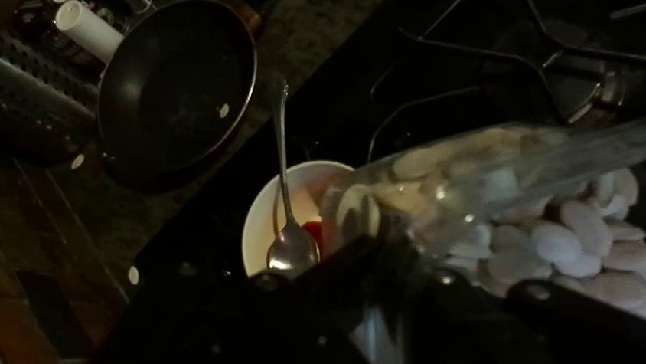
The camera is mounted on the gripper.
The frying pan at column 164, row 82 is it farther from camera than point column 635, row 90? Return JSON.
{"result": true}
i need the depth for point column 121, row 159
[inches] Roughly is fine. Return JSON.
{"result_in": 24}
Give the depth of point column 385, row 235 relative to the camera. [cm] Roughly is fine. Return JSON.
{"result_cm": 15}
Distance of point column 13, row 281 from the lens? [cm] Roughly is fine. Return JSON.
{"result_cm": 45}
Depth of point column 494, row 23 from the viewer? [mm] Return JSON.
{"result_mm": 497}
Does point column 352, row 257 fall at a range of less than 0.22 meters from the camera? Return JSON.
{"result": true}
